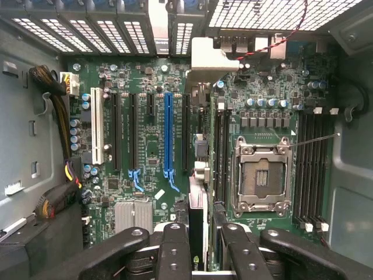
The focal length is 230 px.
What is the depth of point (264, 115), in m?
0.279
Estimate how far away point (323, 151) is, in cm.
28.5
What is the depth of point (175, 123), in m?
0.273
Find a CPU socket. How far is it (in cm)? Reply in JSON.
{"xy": [262, 175], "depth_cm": 28.4}
